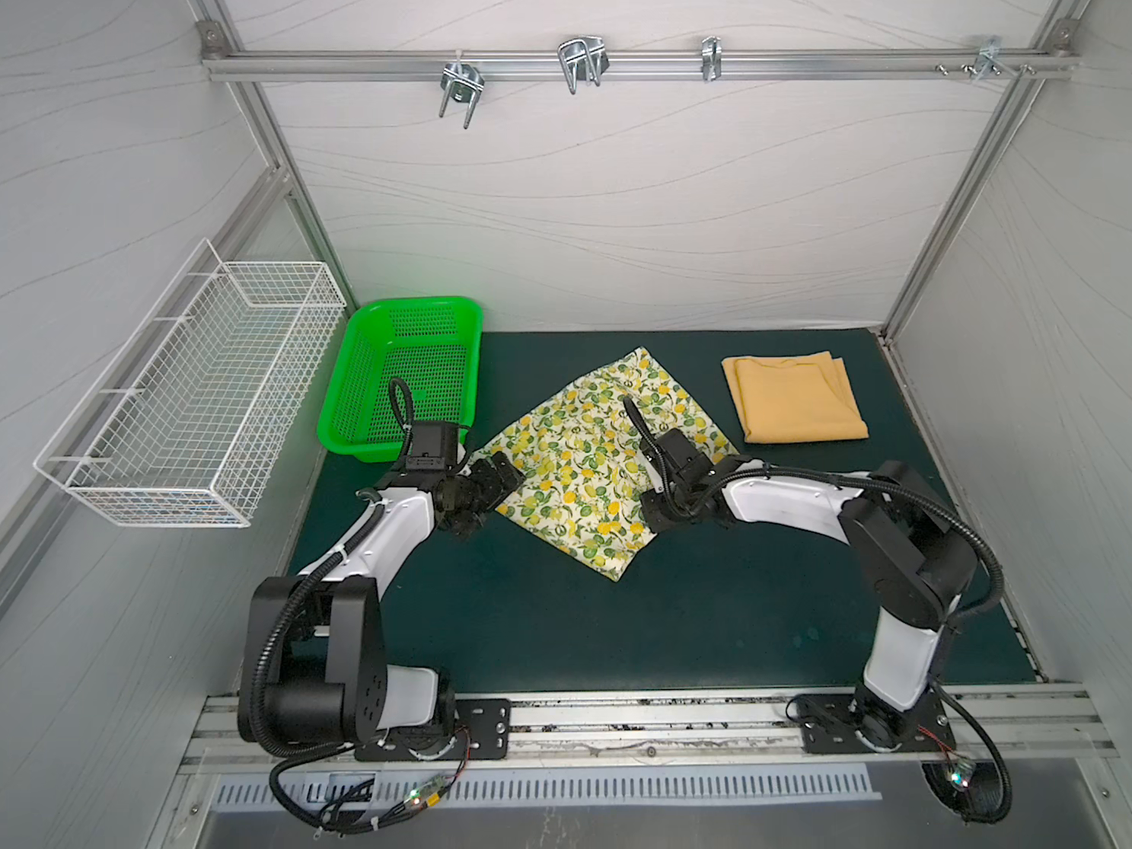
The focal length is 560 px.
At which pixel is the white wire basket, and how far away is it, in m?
(181, 426), 0.690 m
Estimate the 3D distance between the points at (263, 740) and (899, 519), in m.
0.578
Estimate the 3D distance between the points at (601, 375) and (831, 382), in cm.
47.0
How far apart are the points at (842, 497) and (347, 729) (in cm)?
47.0
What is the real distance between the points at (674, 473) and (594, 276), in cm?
53.3
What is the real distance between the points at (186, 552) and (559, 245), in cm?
77.0
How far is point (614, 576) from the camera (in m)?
0.880
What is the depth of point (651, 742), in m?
0.745
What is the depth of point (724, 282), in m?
1.183
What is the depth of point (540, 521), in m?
0.927
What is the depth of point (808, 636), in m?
0.838
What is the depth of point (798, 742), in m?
0.748
